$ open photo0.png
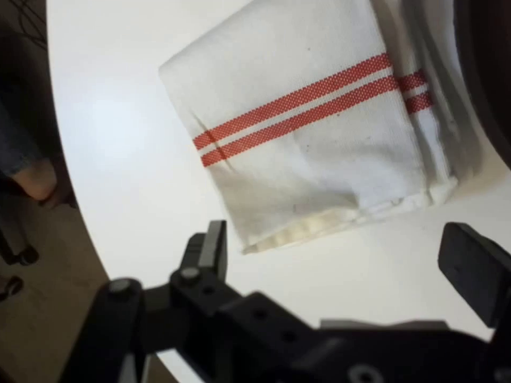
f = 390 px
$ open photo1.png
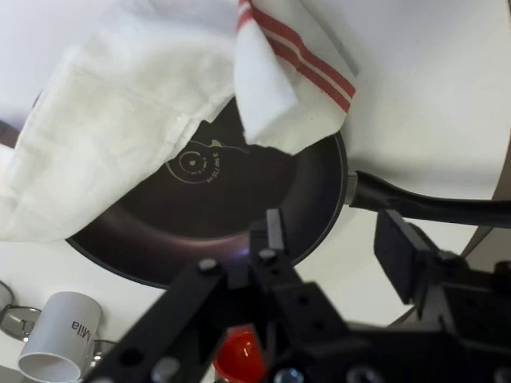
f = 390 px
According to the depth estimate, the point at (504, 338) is 8.6 centimetres from the camera.
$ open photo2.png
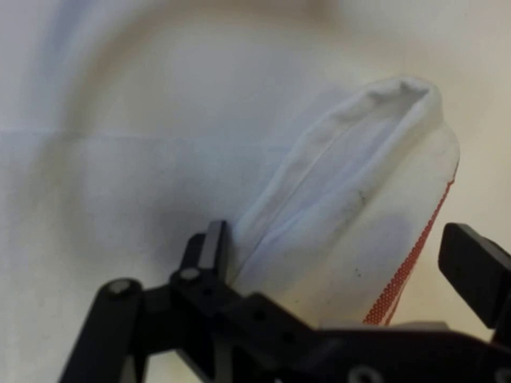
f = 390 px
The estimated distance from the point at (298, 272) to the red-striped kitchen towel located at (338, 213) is 3.0 centimetres.
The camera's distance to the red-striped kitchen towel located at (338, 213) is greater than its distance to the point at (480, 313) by 3.0 centimetres.
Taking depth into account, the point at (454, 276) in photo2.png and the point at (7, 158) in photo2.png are 16.2 centimetres apart.
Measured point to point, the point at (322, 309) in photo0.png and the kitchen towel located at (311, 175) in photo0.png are 14.1 centimetres apart.
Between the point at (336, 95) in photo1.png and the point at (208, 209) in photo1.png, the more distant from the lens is the point at (208, 209) in photo1.png.
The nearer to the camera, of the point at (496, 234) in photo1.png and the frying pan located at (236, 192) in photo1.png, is the frying pan located at (236, 192) in photo1.png.
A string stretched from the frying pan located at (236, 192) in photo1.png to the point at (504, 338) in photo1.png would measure 37.4 centimetres.
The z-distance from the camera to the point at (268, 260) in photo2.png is 15.9 centimetres.
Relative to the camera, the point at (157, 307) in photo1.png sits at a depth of 10.2 centimetres.
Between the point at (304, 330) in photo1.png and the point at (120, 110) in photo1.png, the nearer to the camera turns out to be the point at (304, 330) in photo1.png.
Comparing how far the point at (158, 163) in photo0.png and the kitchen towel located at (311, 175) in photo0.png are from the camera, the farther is the point at (158, 163) in photo0.png.
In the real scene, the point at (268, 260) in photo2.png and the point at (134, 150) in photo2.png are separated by 6.7 centimetres, point to point.
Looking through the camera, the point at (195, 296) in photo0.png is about 10.7 centimetres away.
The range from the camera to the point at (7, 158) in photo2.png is 12.5 centimetres.
